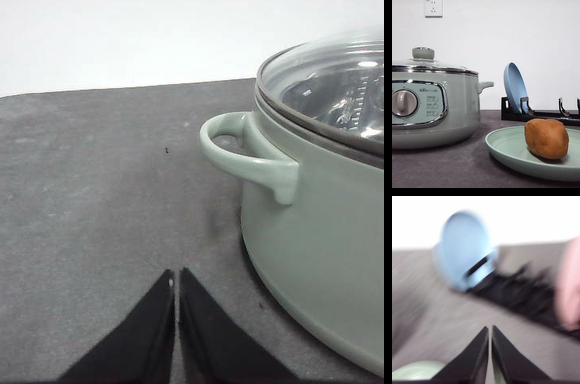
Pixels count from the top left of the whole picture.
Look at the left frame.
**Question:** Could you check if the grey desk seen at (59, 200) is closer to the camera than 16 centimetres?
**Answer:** nope

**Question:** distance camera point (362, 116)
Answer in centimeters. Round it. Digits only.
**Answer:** 32

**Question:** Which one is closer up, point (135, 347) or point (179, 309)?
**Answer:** point (135, 347)

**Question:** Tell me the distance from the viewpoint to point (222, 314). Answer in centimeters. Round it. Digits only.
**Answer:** 9

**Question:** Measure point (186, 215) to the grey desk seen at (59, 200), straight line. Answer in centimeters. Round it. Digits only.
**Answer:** 14

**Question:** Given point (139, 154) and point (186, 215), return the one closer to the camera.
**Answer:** point (186, 215)

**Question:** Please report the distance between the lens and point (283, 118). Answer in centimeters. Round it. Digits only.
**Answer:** 18

